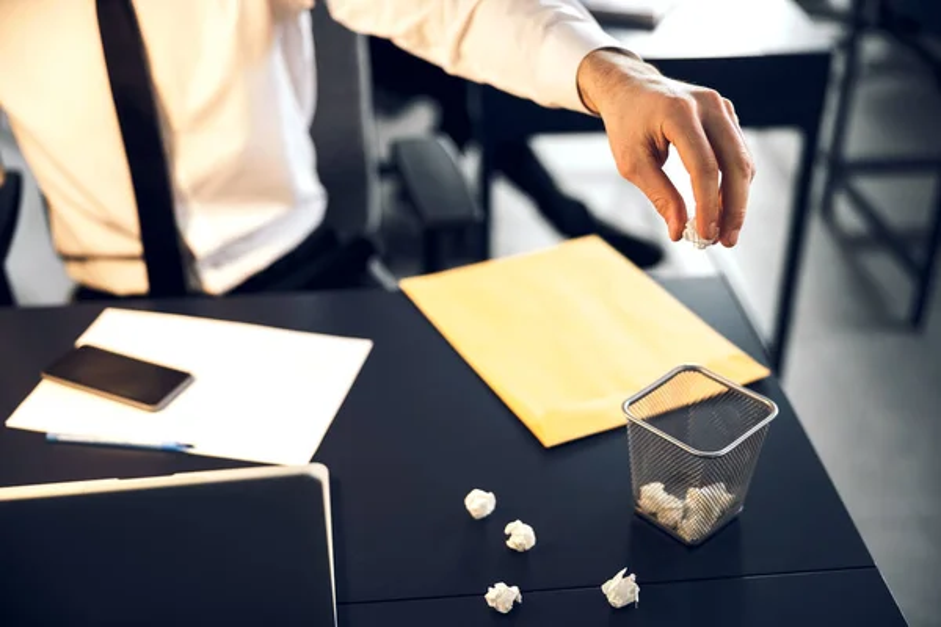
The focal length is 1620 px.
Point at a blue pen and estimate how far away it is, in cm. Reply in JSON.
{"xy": [118, 442], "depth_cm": 149.5}
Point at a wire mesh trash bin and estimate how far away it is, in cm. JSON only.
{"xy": [693, 450], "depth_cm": 135.5}
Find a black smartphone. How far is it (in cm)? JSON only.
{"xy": [118, 376], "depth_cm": 158.4}
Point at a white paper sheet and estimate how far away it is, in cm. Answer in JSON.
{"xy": [223, 394], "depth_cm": 157.7}
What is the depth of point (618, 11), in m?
2.105
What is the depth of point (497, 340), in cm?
164.5
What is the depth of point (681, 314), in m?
1.682
